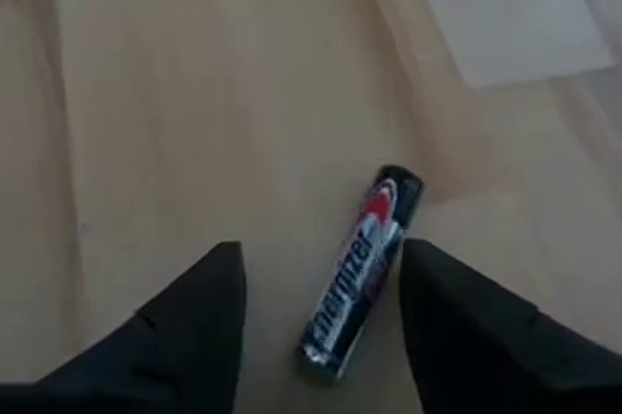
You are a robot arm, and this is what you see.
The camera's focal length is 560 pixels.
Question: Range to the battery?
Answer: Looks like 4.0 inches.

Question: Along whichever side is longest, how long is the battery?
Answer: Somewhere around 1.7 inches.

